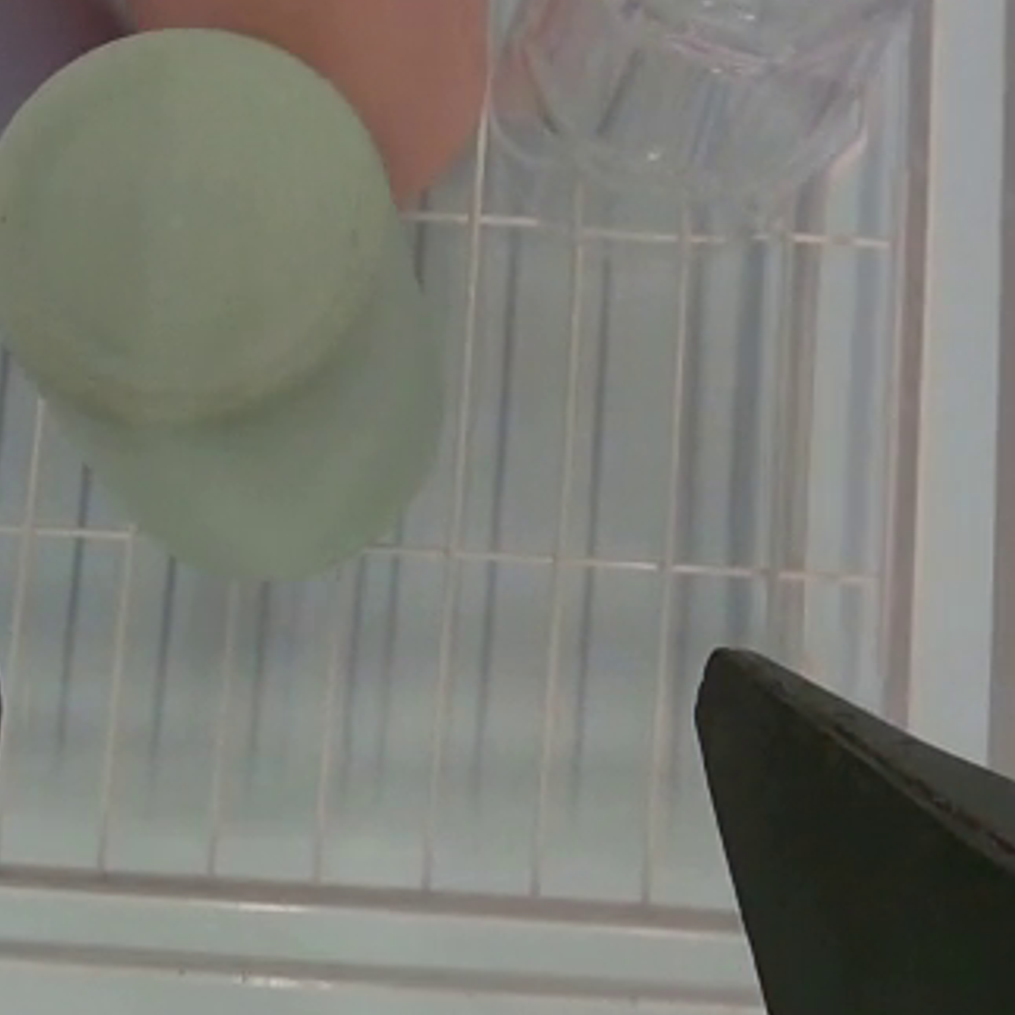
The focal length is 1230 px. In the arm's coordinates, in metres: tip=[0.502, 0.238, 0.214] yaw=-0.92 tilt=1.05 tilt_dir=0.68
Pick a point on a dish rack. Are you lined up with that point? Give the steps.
Dish rack: pixel (406, 768)
Going straight down, the gripper lands at: (389, 707)
Gap right in the picture: about 0.004 m
Gap up in the picture: about -0.016 m
Picture right, in the arm's axes = (cos(yaw), sin(yaw)) = (cos(-0.92), sin(-0.92)) = (0.606, -0.796)
Picture up, in the arm's axes = (-sin(yaw), cos(yaw)) = (0.796, 0.606)
Move = gap right * picture right + gap up * picture up = 0.004 * (0.606, -0.796) + (-0.016) * (0.796, 0.606) = (-0.010, -0.013) m
Target = tip + move = (0.502, 0.238) + (-0.010, -0.013) = (0.492, 0.225) m
Distance to move = sqrt((-0.010)^2 + (-0.013)^2) = 0.016 m
Lined up (within 0.02 m)? 0.016 < 0.02, so yes
